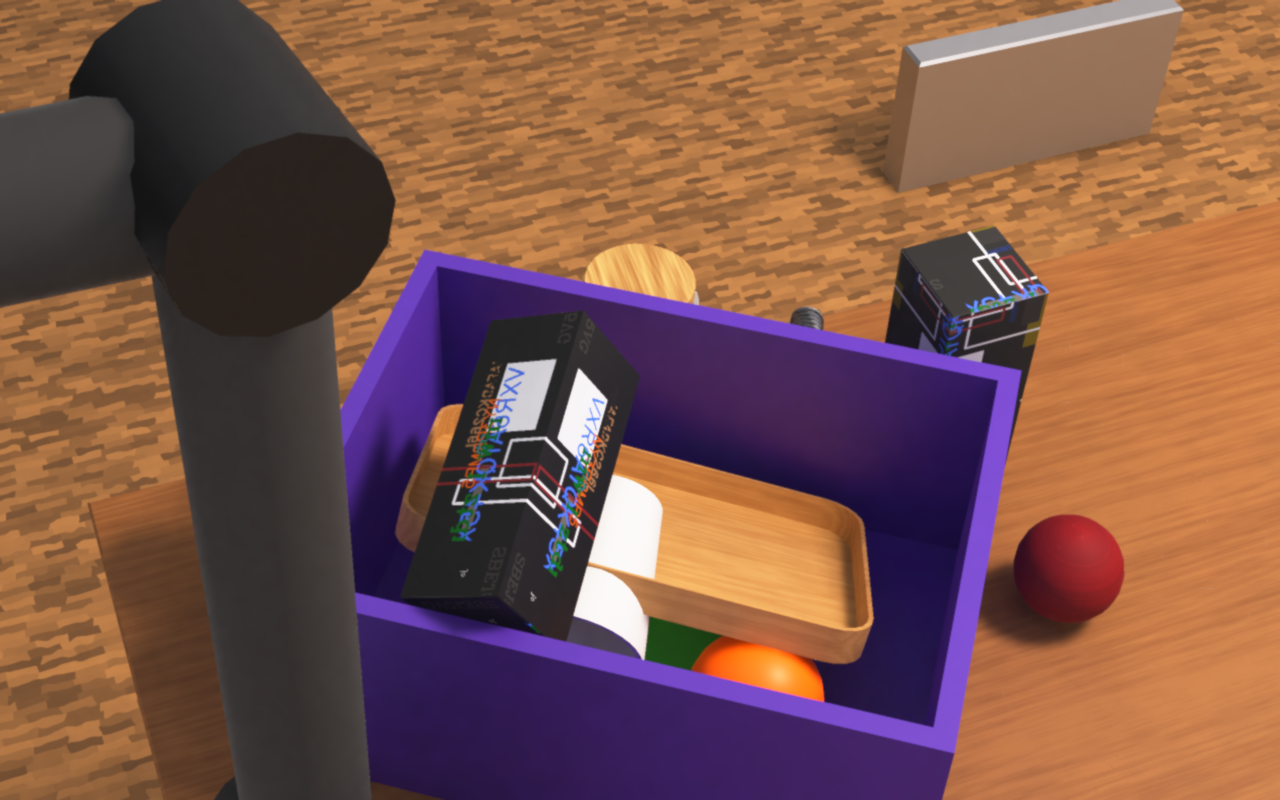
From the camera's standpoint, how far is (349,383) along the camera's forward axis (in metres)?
2.315

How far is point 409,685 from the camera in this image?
109.9 cm

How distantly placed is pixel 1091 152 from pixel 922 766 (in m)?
1.809

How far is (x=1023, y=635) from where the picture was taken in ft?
4.204

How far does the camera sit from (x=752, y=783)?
107.9cm

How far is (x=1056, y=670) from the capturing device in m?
1.262

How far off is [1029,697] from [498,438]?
1.324ft

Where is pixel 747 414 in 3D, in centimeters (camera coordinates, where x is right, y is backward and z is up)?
(7.2, -128.8, -1.0)

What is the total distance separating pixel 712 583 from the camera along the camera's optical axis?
1.190 metres

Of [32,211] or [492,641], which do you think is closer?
[32,211]

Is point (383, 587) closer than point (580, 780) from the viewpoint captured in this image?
No

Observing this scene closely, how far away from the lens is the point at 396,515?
1296 millimetres

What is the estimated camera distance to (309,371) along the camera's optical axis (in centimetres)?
74.1

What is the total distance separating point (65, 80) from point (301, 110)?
2.207 metres

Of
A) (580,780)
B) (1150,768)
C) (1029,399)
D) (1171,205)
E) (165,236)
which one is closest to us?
(165,236)

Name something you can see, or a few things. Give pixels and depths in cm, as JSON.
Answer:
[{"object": "ball", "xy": [1068, 568], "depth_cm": 124.1}]

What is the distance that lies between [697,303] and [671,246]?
118.3 cm

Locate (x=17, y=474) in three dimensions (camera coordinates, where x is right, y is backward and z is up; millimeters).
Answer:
(-715, -2195, -86)
